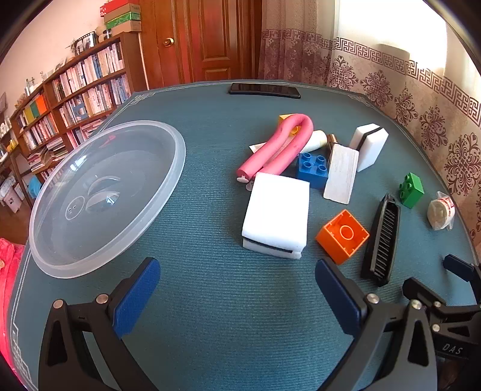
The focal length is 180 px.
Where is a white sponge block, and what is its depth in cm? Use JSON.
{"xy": [274, 228], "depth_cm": 12.1}
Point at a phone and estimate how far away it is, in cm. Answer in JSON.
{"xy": [246, 88], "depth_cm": 36.4}
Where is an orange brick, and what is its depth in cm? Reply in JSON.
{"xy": [343, 235], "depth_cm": 13.0}
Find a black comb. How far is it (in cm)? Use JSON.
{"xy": [378, 262], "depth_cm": 11.2}
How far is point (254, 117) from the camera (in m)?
0.280
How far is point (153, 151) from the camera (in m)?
0.217
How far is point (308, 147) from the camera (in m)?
0.202
